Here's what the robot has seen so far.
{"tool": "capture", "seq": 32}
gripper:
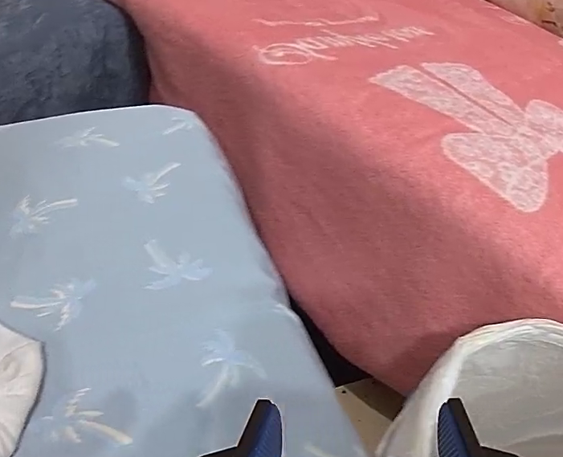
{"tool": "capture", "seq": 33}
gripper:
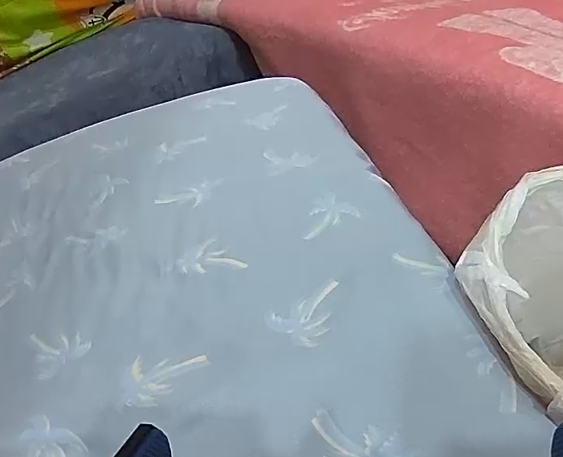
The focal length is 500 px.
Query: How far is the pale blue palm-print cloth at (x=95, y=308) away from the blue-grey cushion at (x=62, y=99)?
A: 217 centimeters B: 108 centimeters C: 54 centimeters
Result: C
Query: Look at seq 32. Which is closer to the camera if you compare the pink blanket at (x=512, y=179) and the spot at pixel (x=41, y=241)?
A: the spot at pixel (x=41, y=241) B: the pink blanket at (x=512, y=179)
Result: A
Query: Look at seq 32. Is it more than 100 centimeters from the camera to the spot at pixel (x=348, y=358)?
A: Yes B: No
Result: B
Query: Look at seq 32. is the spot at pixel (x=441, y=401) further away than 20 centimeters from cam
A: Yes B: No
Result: A
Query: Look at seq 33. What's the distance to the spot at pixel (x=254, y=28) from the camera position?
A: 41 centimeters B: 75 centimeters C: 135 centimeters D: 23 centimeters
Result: B
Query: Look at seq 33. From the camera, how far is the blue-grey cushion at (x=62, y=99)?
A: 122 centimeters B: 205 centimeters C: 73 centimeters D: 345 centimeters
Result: C
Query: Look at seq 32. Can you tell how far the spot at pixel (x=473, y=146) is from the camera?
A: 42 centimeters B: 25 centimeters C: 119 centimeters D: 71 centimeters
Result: A
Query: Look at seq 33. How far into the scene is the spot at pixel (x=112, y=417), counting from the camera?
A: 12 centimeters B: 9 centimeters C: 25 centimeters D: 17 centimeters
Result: C
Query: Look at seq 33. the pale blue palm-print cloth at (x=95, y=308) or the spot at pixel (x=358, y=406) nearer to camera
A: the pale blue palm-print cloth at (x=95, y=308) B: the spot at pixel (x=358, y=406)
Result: B
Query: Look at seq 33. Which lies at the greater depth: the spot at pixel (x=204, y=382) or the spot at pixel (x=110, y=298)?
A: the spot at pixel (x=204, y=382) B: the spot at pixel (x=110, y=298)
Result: B
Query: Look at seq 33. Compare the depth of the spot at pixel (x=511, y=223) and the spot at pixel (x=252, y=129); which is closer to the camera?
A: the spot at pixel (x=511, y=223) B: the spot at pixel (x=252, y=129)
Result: A
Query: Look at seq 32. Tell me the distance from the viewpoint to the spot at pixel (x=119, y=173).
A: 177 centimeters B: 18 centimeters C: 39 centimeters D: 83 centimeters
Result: C
